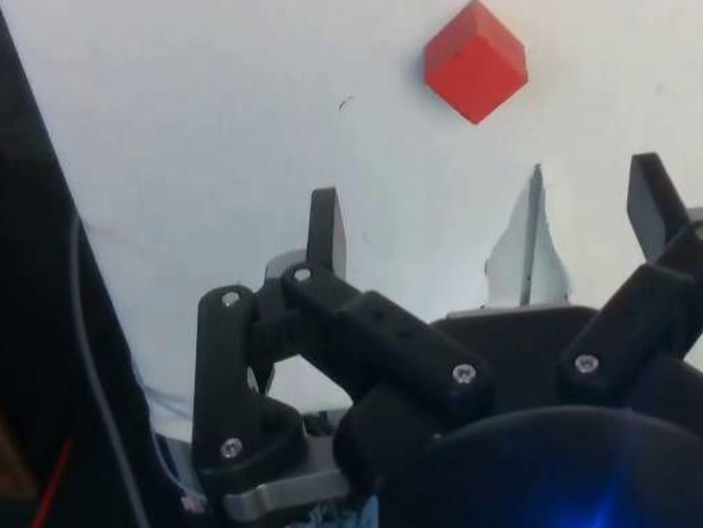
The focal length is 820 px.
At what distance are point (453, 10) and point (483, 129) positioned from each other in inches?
3.73

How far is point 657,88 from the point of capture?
586 mm

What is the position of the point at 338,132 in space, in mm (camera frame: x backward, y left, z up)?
(-636, 10, 101)

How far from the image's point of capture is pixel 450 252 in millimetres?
700

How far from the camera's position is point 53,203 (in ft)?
5.08

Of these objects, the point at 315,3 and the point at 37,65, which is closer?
the point at 315,3

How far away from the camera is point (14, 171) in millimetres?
1651

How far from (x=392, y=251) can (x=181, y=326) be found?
0.754ft

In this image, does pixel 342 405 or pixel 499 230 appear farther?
pixel 342 405

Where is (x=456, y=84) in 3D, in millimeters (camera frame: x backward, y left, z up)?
(-543, -69, 117)

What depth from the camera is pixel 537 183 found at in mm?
646

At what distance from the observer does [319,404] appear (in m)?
0.83

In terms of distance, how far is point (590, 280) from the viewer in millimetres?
705

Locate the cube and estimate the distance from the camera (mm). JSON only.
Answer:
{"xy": [475, 58], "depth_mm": 528}

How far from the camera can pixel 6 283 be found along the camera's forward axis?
139.6cm

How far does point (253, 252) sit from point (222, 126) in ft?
0.41

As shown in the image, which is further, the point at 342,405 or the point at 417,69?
the point at 342,405

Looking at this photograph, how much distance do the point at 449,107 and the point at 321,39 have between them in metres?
0.10
